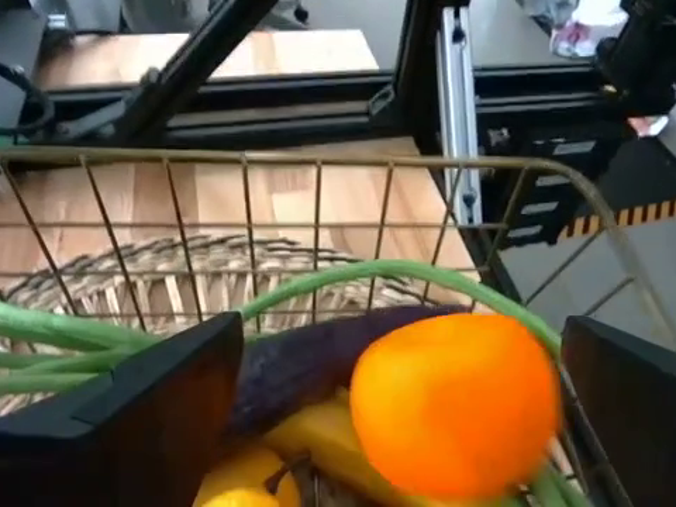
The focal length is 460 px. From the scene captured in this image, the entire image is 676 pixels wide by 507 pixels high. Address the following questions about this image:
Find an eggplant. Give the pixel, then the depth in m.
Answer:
(295, 379), 0.179 m

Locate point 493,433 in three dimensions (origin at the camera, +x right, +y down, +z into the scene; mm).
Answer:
(47, 54, 133)

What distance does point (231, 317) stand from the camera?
0.335 feet

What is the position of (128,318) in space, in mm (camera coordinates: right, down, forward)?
(-123, 39, 278)

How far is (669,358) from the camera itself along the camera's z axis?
0.250 ft

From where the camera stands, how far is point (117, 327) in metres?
0.200

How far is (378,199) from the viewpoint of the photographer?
1.157 ft

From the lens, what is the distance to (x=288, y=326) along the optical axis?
282mm

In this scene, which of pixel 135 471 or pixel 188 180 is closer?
pixel 135 471

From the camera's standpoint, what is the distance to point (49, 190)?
0.341 m

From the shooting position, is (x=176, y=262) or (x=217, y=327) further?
(x=176, y=262)

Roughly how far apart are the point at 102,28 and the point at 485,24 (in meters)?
2.472

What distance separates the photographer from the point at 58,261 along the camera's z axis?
30.2 cm

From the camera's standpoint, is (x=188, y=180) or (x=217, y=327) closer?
(x=217, y=327)

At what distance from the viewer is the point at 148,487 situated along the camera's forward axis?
70mm

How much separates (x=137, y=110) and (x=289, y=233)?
0.450 feet

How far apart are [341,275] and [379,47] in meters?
0.357

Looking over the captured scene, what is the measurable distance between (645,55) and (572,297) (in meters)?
1.118
